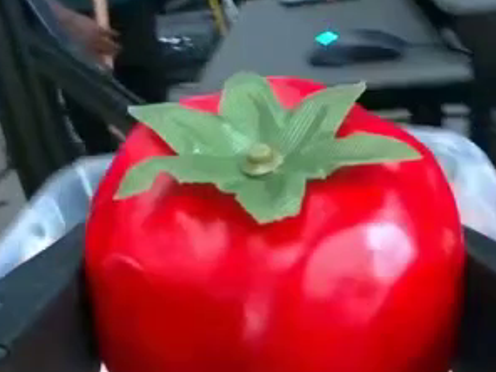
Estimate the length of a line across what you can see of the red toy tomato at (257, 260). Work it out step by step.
True size: about 6.0 cm
Edges: (84, 260), (463, 260)
Size in the image = 463 - 84 = 379 px
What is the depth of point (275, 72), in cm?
76.0
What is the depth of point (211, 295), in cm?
7.7
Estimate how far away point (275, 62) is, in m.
0.800
